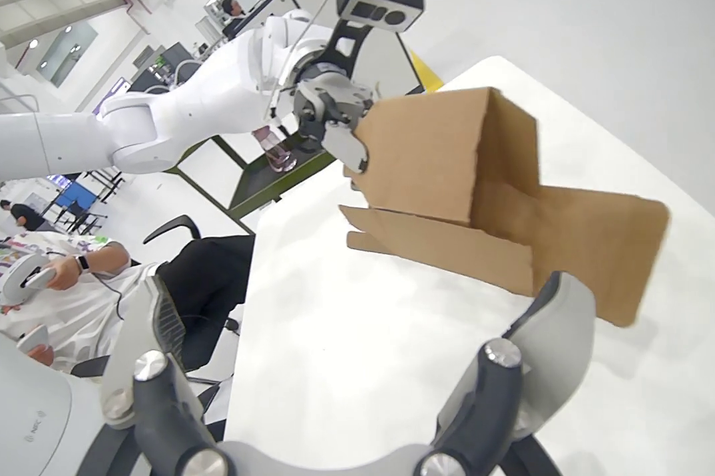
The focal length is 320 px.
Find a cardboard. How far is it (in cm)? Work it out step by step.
Location: (455, 196)
Edge pixels: (369, 152), (662, 238)
Apparent size = sqrt((662 - 369)^2 + (238 - 152)^2) = 305 px
Real size ≈ 20.3 cm
Distance = focal length * real size / apparent size = 320 * 20.3 / 305 = 21.3 cm
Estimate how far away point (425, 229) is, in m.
0.24
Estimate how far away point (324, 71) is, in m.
0.31
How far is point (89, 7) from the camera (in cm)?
459.0
